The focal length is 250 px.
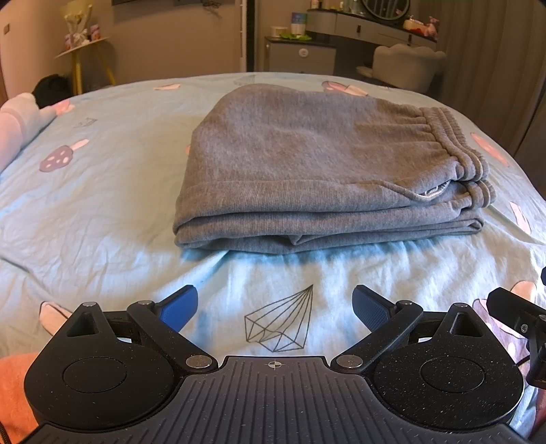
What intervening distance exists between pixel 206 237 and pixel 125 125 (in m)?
0.369

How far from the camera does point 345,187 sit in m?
0.200

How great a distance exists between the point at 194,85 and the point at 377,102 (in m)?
0.447

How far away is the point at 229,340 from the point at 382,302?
0.116 meters

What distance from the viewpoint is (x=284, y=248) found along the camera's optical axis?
0.718 feet

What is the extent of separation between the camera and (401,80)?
3.743ft

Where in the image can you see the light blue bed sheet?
(103, 205)

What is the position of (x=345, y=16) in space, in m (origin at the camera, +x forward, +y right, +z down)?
(1.040, 0.402, -1.193)

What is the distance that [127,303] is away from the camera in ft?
0.589

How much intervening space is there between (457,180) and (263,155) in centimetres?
21.4

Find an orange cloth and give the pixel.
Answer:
[17, 393]

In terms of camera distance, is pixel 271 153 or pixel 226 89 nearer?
pixel 271 153

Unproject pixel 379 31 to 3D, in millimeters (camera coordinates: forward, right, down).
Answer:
(1092, 628, -1166)

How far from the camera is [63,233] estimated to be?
8.80 inches

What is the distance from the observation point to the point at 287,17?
1264mm

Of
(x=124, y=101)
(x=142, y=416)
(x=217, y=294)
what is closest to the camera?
(x=142, y=416)

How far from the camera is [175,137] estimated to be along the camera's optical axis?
361 millimetres

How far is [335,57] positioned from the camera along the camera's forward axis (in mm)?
1273

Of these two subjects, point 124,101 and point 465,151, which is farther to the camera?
point 124,101
